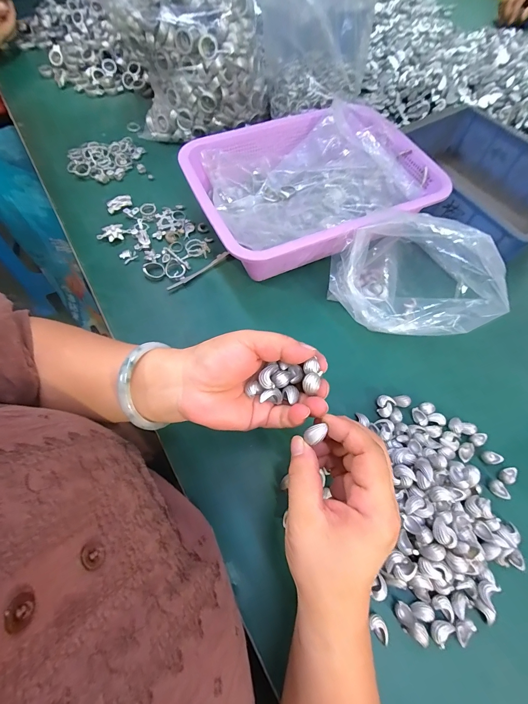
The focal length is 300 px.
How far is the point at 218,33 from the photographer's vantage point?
16.11 inches

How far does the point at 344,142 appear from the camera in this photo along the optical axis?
412mm

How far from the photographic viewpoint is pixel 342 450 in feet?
0.75

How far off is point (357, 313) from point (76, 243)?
1.285ft

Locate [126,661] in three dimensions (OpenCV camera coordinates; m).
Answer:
(-0.063, 0.142, 0.140)

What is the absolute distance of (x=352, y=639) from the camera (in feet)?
0.57

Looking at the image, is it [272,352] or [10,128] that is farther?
[10,128]

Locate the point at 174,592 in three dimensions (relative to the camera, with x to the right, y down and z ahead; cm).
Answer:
(-5.1, 13.6, 17.2)

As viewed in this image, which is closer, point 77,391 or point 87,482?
point 87,482

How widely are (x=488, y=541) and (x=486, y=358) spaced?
195mm

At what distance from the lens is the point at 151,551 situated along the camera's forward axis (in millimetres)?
181

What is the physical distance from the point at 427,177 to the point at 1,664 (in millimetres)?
544

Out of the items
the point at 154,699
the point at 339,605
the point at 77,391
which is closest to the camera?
the point at 154,699

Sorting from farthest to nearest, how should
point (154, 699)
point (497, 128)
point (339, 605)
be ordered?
point (497, 128) → point (339, 605) → point (154, 699)

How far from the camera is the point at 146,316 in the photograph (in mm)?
386

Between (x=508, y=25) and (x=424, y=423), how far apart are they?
98.8cm

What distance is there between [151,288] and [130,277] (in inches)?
1.29

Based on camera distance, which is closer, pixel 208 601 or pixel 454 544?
pixel 208 601

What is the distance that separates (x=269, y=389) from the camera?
0.773 ft

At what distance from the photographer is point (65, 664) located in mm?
129

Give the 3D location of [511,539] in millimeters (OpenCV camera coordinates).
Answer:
(221, 168, 272)

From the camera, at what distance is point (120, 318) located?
1.241 ft

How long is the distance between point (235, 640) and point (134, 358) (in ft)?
0.63
